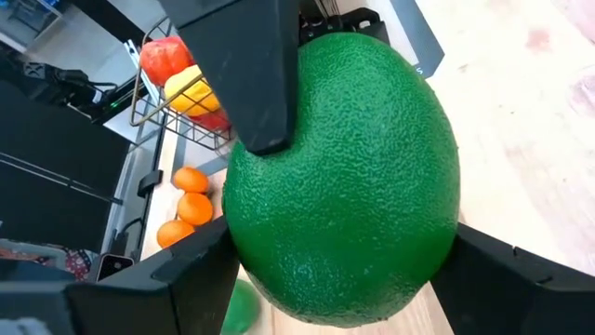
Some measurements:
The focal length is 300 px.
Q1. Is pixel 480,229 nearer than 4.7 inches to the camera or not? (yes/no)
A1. No.

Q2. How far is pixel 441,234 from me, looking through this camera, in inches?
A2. 2.9 inches from the camera.

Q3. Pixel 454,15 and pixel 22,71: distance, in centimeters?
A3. About 77.0 centimeters.

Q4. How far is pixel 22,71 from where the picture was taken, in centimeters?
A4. 59.4 centimeters.

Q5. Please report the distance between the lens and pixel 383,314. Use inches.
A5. Looks like 3.1 inches.

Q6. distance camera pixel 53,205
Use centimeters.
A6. 183.9 centimeters or so.

